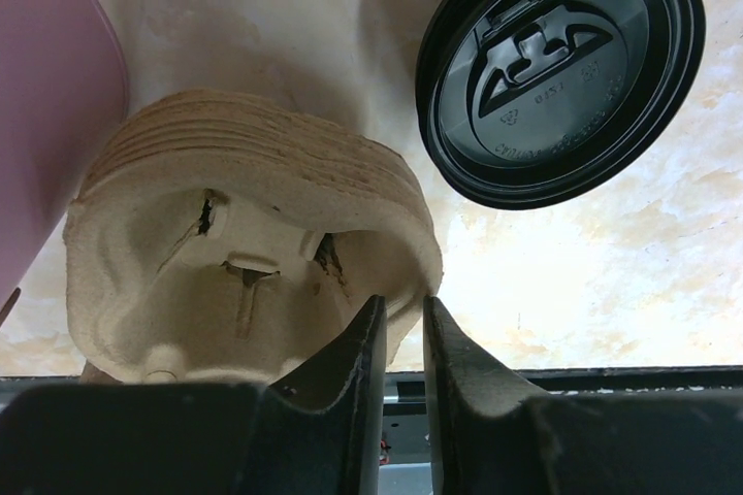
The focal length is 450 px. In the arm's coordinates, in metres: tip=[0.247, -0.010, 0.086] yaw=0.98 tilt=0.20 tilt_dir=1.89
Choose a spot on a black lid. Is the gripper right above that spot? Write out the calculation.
Black lid: at (553, 79)
Going straight down, the gripper lands at: (404, 305)
Error right in the image ≈ 0.058 m
Error up in the image ≈ 0.056 m
Image right, in the arm's axes = (cos(yaw), sin(yaw)) = (cos(0.98), sin(0.98)) = (0.557, 0.830)
Image up, in the arm's axes = (-sin(yaw), cos(yaw)) = (-0.830, 0.557)
Move = error right · image right + error up · image up = 0.058 · (0.557, 0.830) + 0.056 · (-0.830, 0.557) = (-0.014, 0.079) m
Goal = tip + move = (0.247, -0.010) + (-0.014, 0.079) = (0.233, 0.069) m
Distance to move = √((-0.014)² + 0.079²) = 0.080 m
Lined up (within 0.02 m)? 0.080 ≥ 0.02, so no
